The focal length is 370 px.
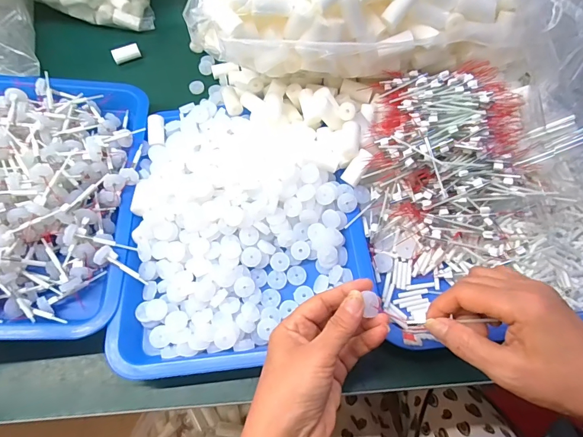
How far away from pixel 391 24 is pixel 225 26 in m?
0.177

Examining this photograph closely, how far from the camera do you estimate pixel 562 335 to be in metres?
0.234

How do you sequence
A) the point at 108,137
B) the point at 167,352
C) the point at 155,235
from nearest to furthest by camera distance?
1. the point at 167,352
2. the point at 155,235
3. the point at 108,137

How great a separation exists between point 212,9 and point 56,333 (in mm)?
340

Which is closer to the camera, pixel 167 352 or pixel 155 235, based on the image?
pixel 167 352

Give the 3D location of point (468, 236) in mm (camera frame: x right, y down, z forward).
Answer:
(193, 20, 408)

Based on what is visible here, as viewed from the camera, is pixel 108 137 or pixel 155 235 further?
pixel 108 137

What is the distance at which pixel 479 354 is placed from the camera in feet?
0.828

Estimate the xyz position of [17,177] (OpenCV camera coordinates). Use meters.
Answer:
(-0.271, -0.040, 0.371)

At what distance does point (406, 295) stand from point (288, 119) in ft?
0.795

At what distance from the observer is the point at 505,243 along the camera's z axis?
1.279 feet

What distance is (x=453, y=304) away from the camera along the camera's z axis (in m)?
0.274

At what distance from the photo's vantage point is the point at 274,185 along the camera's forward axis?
1.306ft

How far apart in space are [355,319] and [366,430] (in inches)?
12.55

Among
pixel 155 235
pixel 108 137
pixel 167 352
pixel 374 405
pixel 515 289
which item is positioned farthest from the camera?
pixel 374 405

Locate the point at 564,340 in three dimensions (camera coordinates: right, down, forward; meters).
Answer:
(0.169, 0.075, 0.232)

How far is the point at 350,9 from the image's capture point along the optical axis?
1.256 ft

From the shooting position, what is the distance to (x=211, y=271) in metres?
0.388

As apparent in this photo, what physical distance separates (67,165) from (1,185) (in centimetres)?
6.1

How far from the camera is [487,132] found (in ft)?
1.253

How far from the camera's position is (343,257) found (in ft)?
1.307

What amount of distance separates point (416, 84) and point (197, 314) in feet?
1.145

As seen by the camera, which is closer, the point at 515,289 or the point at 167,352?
the point at 515,289
